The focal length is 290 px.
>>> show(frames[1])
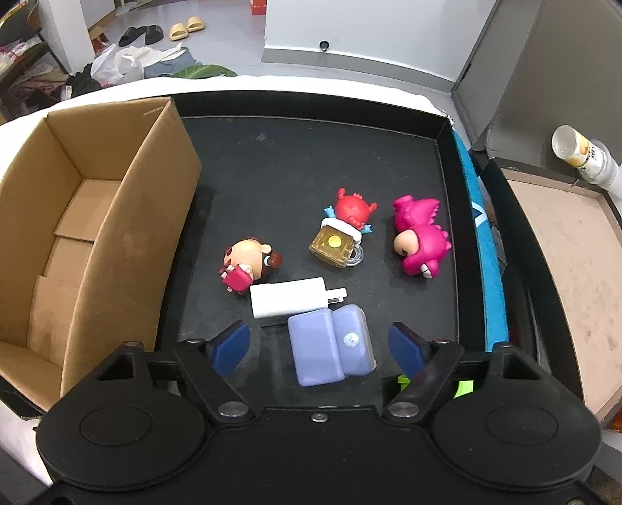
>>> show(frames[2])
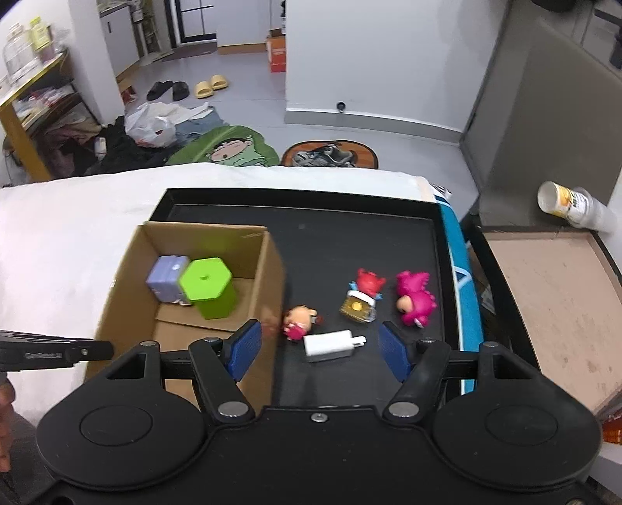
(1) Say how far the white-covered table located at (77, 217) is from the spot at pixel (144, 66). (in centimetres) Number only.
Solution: 269
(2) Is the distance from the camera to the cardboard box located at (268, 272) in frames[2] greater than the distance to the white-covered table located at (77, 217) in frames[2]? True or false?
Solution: false
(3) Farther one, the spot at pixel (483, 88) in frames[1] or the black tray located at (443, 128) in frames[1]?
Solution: spot at pixel (483, 88) in frames[1]
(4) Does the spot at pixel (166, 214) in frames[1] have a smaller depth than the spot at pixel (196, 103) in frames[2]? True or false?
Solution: true
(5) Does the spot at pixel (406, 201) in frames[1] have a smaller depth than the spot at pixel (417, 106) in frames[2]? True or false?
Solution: true
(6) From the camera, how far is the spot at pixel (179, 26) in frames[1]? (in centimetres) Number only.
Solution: 113
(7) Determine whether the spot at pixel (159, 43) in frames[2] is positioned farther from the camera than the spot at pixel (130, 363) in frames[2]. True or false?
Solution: true
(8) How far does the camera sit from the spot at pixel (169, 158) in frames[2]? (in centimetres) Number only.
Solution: 118
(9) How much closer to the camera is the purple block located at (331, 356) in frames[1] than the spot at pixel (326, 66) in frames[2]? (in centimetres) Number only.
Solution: 96
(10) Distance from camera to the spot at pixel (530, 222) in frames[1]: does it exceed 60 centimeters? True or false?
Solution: false
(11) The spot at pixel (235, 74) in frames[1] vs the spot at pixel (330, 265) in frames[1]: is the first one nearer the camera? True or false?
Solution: false
